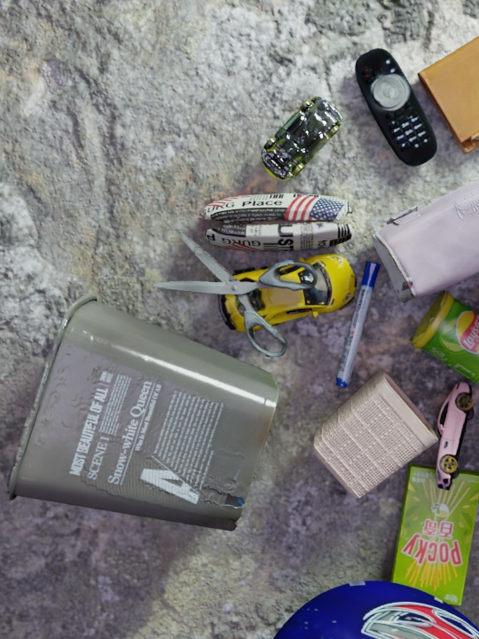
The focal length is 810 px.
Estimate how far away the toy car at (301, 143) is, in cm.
89.6
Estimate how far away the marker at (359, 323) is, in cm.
92.3
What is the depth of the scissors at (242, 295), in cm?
87.3
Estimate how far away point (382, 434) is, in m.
0.854
